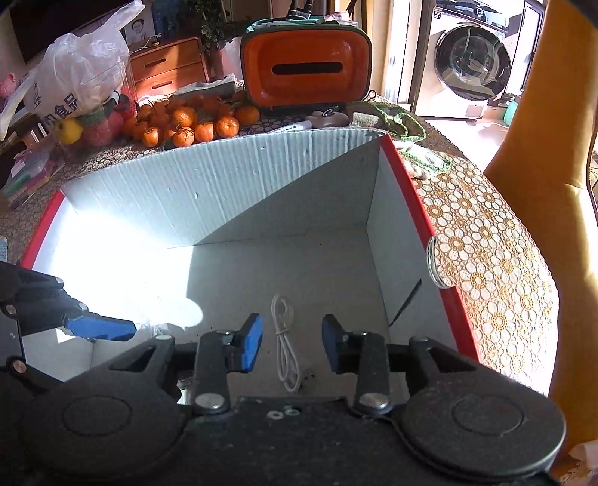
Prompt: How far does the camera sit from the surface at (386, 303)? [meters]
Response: 0.210

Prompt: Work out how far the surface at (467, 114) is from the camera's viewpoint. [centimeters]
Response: 134.0

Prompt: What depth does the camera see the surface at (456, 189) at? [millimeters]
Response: 290

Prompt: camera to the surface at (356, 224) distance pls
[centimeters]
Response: 24.8

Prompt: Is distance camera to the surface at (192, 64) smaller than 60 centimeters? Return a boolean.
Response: false

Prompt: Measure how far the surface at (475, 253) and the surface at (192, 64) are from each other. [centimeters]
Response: 155.9

